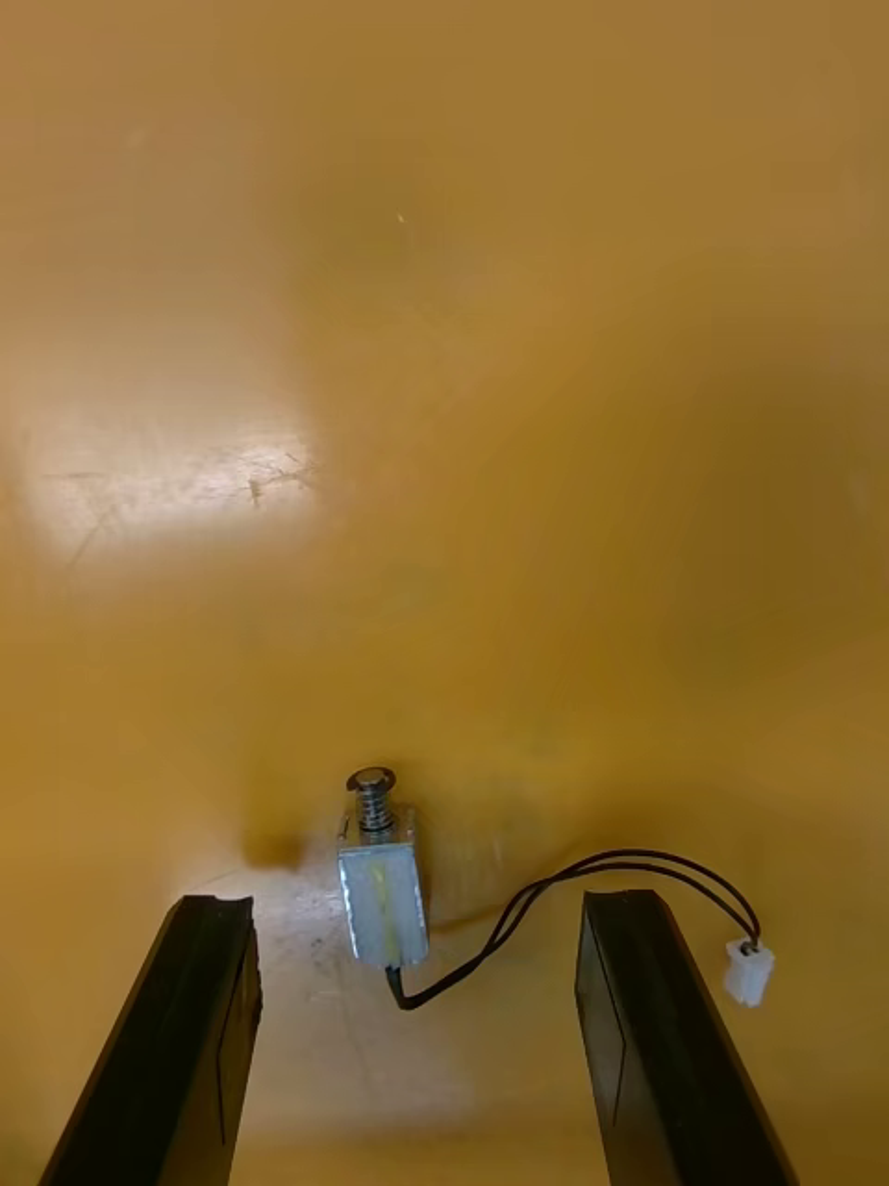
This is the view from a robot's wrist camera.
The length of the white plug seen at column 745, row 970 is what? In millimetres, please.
10 mm
